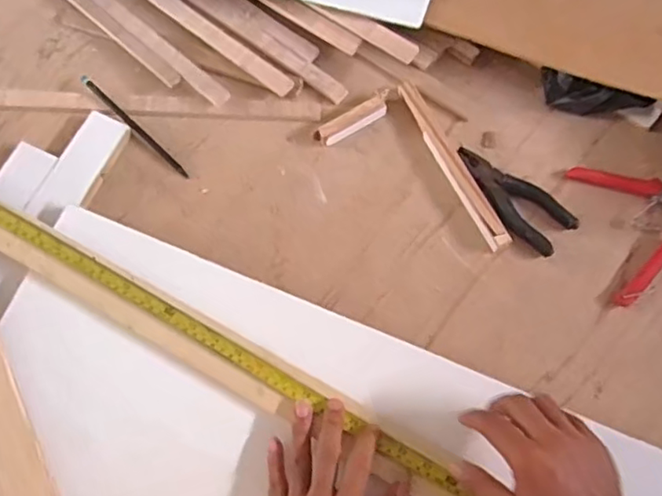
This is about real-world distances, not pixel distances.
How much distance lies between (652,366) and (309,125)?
1.440 feet

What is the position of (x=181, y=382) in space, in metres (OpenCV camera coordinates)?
(-0.142, 0.127, 0.597)

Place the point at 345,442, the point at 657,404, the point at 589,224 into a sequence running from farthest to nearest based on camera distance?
the point at 589,224, the point at 657,404, the point at 345,442

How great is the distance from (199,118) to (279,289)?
0.222m

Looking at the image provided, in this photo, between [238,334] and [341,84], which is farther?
[341,84]

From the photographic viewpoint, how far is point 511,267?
67.0cm

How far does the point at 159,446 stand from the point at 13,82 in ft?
1.498

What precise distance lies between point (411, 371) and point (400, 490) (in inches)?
4.39

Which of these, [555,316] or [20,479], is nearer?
[20,479]

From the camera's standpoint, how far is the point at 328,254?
0.671 meters

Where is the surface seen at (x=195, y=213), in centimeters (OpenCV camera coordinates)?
(-14.8, -3.7, 69.1)

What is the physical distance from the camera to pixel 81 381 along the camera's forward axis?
592 mm

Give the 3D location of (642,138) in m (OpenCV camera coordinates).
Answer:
(0.355, -0.125, 0.717)

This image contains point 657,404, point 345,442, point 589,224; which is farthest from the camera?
point 589,224

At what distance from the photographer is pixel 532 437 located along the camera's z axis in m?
0.503

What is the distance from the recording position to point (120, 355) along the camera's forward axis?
0.600 m

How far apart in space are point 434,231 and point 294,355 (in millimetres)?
201

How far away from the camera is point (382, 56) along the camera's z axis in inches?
28.42

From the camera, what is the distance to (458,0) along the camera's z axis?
0.703 meters

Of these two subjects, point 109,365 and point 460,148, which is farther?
point 460,148

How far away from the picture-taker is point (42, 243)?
0.623 meters

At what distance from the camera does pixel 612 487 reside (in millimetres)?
491

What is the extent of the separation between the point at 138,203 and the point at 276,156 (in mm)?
160
